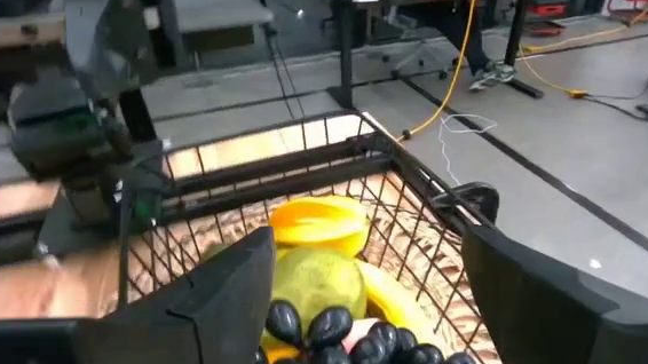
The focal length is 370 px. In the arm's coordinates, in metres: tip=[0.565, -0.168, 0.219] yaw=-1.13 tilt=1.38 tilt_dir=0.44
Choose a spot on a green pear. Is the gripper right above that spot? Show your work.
Green pear: pixel (314, 282)
Spot straight below the gripper: below the image
Gap right in the image ≈ -0.032 m
Gap up in the image ≈ 0.099 m
Image right, in the arm's axes = (cos(yaw), sin(yaw)) = (cos(-1.13), sin(-1.13)) = (0.427, -0.904)
Image up, in the arm's axes = (-sin(yaw), cos(yaw)) = (0.904, 0.427)
Move = gap right × image right + gap up × image up = -0.032 × (0.427, -0.904) + 0.099 × (0.904, 0.427) = (0.076, 0.071) m
New position = tip + move = (0.565, -0.168) + (0.076, 0.071) = (0.641, -0.097) m
Distance to move = √(0.076² + 0.071²) = 0.104 m
Lined up (within 0.02 m)? 0.104 ≥ 0.02, so no
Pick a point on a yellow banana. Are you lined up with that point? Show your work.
Yellow banana: pixel (314, 222)
Spot straight below the gripper: below the image
Gap right in the image ≈ -0.038 m
Gap up in the image ≈ 0.187 m
Image right, in the arm's axes = (cos(yaw), sin(yaw)) = (cos(-1.13), sin(-1.13)) = (0.427, -0.904)
Image up, in the arm's axes = (-sin(yaw), cos(yaw)) = (0.904, 0.427)
Move = gap right × image right + gap up × image up = -0.038 × (0.427, -0.904) + 0.187 × (0.904, 0.427) = (0.153, 0.114) m
New position = tip + move = (0.565, -0.168) + (0.153, 0.114) = (0.718, -0.054) m
Distance to move = √(0.153² + 0.114²) = 0.191 m
Lined up (within 0.02 m)? 0.191 ≥ 0.02, so no
